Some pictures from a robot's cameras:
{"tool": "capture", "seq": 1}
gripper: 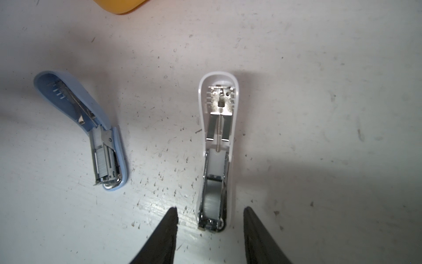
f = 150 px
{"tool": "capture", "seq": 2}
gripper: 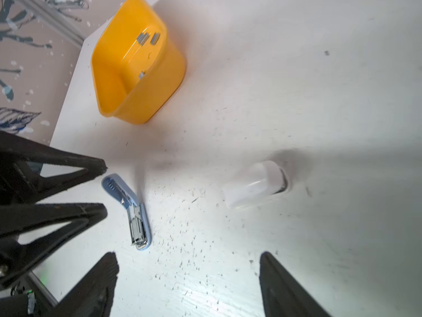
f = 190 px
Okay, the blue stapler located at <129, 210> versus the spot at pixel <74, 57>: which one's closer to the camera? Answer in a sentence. Out of the blue stapler located at <129, 210> and the spot at pixel <74, 57>, closest to the camera is the blue stapler located at <129, 210>.
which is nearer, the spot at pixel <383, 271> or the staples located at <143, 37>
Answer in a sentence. The nearer to the camera, of the spot at pixel <383, 271> and the staples located at <143, 37>, is the spot at pixel <383, 271>.
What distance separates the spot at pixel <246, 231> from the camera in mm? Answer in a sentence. The picture puts the spot at pixel <246, 231> at a depth of 197 mm.
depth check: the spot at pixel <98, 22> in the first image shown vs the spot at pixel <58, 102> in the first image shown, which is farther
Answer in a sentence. Of the two, the spot at pixel <98, 22> in the first image shown and the spot at pixel <58, 102> in the first image shown, the farther is the spot at pixel <98, 22> in the first image shown.
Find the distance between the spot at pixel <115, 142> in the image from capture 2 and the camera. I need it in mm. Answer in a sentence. The spot at pixel <115, 142> in the image from capture 2 is at a depth of 358 mm.
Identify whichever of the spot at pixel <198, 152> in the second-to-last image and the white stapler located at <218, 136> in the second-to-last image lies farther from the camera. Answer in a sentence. Ranking the spot at pixel <198, 152> in the second-to-last image and the white stapler located at <218, 136> in the second-to-last image by depth, the farther comes out as the spot at pixel <198, 152> in the second-to-last image.
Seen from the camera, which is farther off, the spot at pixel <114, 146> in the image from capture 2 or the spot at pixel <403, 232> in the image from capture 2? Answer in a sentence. Comparing how far the spot at pixel <114, 146> in the image from capture 2 and the spot at pixel <403, 232> in the image from capture 2 are from the camera, the farther is the spot at pixel <114, 146> in the image from capture 2.
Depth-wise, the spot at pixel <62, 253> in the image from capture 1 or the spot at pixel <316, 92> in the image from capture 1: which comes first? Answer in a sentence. Of the two, the spot at pixel <62, 253> in the image from capture 1 and the spot at pixel <316, 92> in the image from capture 1, the one nearest the camera is the spot at pixel <316, 92> in the image from capture 1.
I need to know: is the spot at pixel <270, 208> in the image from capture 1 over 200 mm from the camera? nope
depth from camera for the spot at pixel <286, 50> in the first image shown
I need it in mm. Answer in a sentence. Seen from the camera, the spot at pixel <286, 50> in the first image shown lies at a depth of 129 mm.
